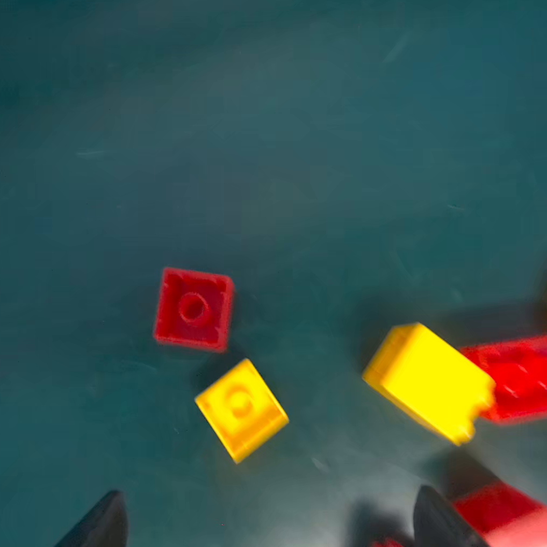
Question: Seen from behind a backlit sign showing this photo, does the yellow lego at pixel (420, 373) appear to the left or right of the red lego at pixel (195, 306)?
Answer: left

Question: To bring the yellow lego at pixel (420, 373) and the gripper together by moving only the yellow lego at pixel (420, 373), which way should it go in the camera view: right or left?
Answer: left

